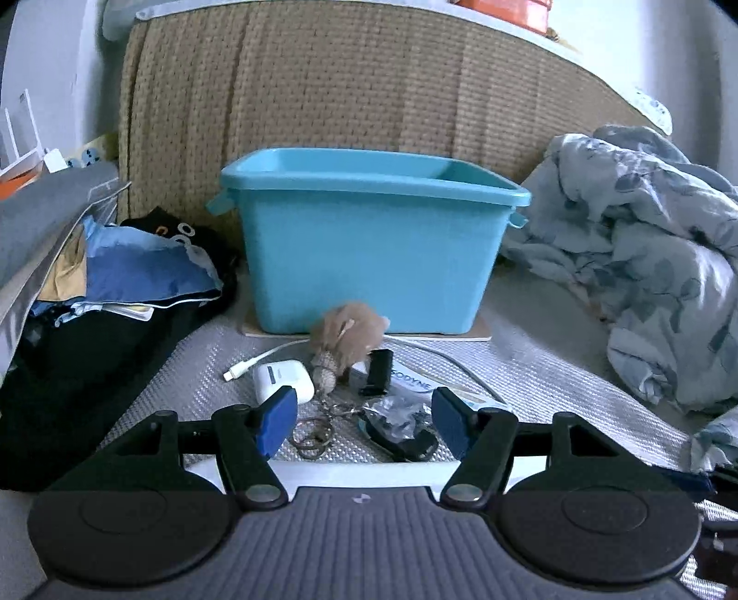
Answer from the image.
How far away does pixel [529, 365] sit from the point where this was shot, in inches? 11.8 inches
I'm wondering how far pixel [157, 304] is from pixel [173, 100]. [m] 0.324 metres
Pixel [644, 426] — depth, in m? 0.218 metres
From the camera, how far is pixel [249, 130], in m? 0.422 metres
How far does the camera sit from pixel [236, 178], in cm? 22.0 centimetres
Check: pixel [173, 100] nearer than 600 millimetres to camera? Yep
